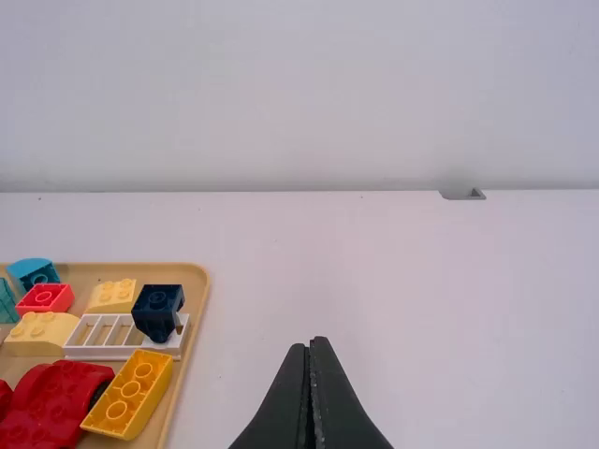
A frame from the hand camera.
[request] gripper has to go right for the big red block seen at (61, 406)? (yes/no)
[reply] No.
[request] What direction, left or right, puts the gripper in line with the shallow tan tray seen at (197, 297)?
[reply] Left.
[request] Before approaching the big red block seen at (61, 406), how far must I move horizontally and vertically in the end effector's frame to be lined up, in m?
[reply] 0.169 meters to the left, 0.145 meters down.
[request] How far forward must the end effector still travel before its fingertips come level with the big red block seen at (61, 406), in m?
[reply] 0.098 meters.
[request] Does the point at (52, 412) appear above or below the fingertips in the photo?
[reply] Below.
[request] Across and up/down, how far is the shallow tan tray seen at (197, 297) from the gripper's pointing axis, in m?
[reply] 0.111 meters to the left, 0.152 meters down.
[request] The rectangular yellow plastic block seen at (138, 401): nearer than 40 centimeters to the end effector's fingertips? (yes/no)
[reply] Yes.
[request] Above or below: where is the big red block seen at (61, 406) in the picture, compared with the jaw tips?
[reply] Below.
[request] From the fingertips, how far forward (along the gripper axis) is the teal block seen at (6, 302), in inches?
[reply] 7.8 inches.
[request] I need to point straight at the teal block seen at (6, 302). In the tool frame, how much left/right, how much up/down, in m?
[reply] 0.278 meters to the left, 0.136 meters down.
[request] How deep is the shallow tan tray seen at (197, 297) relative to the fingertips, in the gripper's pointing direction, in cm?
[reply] 22.9 centimeters.
